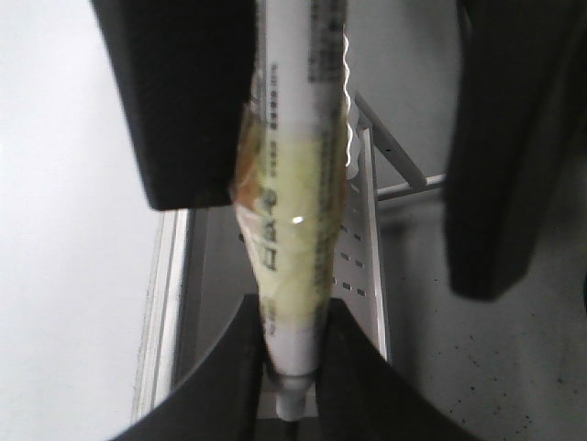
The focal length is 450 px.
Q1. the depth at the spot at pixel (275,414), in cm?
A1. 12.1

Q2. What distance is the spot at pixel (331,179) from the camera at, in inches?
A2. 3.6

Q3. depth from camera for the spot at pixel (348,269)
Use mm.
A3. 612

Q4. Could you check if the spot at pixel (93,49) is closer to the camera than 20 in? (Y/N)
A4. Y.

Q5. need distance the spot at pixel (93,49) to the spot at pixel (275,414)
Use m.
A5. 0.294

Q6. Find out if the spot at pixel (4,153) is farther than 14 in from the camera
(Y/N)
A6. N.

